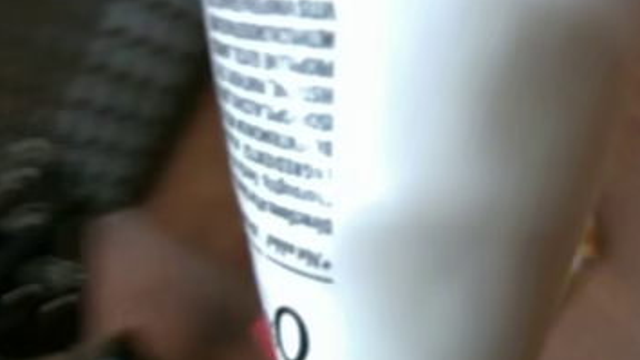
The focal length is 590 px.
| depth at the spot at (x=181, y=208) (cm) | 66.9 |
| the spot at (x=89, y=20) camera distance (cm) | 57.9 |
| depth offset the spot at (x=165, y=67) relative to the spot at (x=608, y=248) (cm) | 29.5 |
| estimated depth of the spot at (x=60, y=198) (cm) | 42.4 |
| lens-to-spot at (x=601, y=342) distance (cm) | 30.1 |
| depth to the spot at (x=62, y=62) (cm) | 60.3 |
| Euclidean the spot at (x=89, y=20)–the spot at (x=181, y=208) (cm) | 21.0 |
